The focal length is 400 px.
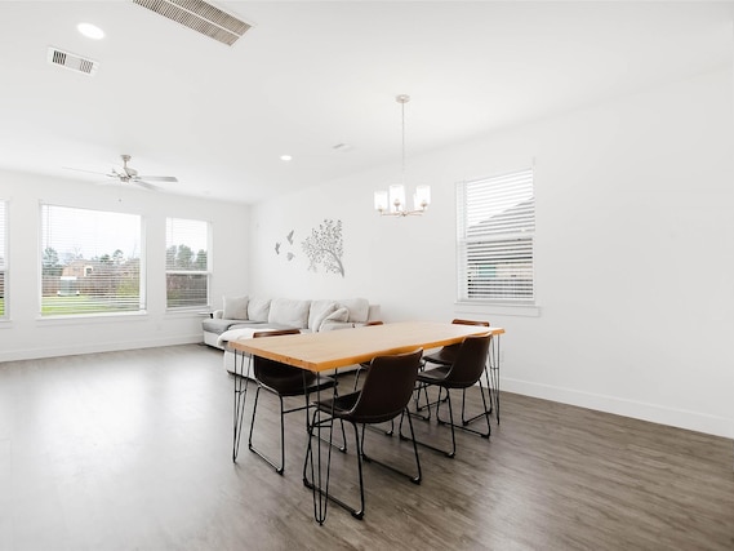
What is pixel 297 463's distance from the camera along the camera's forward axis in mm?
2655

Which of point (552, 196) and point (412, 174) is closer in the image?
point (552, 196)

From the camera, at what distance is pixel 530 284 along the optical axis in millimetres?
4295

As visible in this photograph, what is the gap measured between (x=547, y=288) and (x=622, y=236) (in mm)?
799

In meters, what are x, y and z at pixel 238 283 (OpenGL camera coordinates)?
(-2.74, -0.16, -8.33)

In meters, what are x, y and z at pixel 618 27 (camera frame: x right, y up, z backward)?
(1.63, 1.61, -2.67)

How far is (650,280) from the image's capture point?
3.52m

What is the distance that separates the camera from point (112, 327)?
6.66 meters

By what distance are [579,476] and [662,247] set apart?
211 cm

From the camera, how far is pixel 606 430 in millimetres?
3295

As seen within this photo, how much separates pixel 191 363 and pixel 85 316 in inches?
87.0

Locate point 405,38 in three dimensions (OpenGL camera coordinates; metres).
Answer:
(0.25, 1.59, -2.69)

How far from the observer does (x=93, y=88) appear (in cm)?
326

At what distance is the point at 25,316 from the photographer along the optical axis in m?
5.81

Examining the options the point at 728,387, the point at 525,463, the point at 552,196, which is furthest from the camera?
the point at 552,196

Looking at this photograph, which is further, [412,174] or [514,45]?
[412,174]

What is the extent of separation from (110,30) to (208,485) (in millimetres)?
2922

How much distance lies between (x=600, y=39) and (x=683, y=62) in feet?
2.84

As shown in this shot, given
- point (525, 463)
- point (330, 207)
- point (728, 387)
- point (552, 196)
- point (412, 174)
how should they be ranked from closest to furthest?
point (525, 463) < point (728, 387) < point (552, 196) < point (412, 174) < point (330, 207)

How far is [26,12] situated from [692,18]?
13.6 ft

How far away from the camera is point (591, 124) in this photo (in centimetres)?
384

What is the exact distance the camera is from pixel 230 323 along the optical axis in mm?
6689

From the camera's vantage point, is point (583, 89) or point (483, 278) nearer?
point (583, 89)
